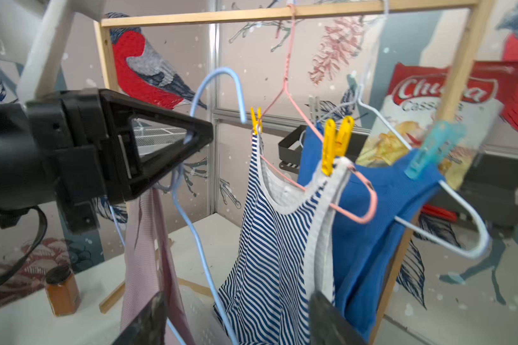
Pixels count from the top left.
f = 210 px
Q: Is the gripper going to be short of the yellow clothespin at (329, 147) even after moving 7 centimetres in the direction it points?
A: Yes.
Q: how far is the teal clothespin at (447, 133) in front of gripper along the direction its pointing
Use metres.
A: About 0.13 metres.
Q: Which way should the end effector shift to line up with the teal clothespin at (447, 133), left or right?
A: I'm going with right.
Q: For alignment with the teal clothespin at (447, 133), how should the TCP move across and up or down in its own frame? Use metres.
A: The gripper should go 0.19 metres to the right and 0.04 metres up.
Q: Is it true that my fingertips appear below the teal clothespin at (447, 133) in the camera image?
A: Yes.
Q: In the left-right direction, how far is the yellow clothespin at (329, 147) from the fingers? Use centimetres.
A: It comes to 9 centimetres to the right.
